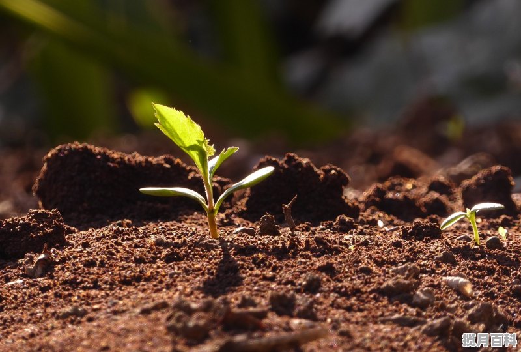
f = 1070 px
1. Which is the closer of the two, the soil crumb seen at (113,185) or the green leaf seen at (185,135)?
green leaf
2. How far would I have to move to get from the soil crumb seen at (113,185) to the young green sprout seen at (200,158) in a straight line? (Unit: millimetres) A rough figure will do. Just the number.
65
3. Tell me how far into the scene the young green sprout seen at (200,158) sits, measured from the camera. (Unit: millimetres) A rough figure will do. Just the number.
359
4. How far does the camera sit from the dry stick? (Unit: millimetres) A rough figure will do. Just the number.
376
